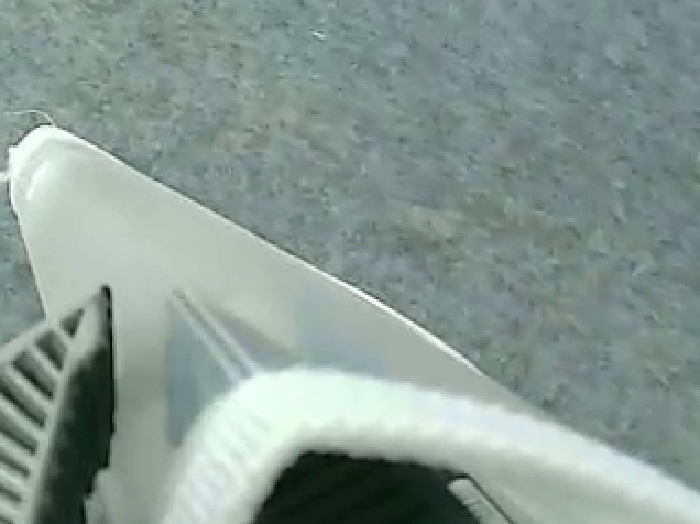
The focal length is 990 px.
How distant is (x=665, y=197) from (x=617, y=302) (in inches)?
1.86

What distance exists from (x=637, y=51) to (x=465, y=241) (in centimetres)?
11.2

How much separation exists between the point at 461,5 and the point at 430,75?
3.5cm

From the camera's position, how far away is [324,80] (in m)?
0.325

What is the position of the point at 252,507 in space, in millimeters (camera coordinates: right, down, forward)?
(-9, 23, 95)

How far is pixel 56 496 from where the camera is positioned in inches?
3.78

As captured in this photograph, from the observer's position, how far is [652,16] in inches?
15.06

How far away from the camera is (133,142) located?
29.1 centimetres

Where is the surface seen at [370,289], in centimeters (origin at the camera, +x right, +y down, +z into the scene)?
(0.6, 0.8, 29.8)

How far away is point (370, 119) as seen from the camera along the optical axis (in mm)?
324

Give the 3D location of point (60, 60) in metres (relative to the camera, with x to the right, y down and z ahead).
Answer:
(-0.088, -0.061, 0.294)

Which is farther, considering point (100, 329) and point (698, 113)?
point (698, 113)

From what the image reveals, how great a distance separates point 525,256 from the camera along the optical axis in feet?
1.053

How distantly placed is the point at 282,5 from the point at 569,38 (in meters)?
0.106

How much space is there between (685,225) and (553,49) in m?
0.076

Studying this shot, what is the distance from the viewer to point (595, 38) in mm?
369

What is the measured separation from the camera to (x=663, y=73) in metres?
0.372

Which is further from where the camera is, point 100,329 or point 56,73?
point 56,73

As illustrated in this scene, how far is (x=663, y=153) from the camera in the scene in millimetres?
356

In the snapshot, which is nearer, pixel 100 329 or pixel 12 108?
pixel 100 329

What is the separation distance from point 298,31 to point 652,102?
130 millimetres
